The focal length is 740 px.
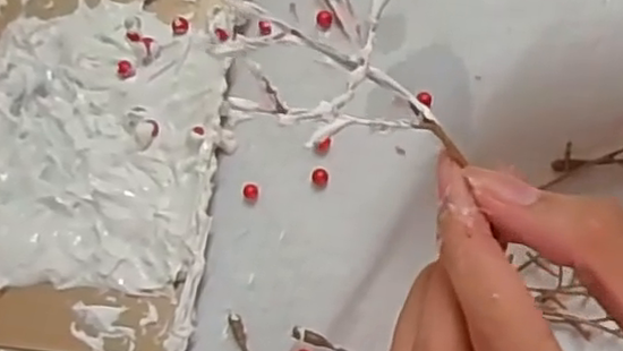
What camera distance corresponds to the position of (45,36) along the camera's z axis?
0.35 m

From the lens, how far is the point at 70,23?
34.7 centimetres

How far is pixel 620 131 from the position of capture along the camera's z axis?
12.15 inches

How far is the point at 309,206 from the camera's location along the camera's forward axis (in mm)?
315

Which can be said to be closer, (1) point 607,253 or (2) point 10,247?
(1) point 607,253

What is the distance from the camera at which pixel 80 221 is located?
322 mm

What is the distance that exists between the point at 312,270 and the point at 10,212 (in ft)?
0.43

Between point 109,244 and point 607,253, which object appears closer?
point 607,253

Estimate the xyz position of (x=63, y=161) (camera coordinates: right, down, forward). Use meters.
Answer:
(-0.106, -0.005, 0.331)

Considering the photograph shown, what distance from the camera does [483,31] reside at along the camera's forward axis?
328mm

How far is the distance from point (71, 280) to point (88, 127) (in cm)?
6.7

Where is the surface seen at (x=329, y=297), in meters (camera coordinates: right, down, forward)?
(0.007, 0.050, 0.303)

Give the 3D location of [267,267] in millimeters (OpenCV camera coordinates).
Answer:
(-18, 39, 310)

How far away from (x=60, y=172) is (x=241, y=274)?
9.2cm

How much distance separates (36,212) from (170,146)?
2.50 inches

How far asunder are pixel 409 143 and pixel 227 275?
0.312 feet

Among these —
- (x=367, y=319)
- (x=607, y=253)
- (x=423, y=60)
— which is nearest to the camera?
(x=607, y=253)

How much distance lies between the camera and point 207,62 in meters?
0.33

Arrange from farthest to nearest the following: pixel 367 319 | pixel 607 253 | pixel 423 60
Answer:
1. pixel 423 60
2. pixel 367 319
3. pixel 607 253

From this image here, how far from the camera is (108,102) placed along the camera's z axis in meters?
0.33

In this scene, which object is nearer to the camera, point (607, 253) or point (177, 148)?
point (607, 253)

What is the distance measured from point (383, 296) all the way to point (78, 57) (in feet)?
0.56

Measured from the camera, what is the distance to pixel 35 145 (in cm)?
33.5
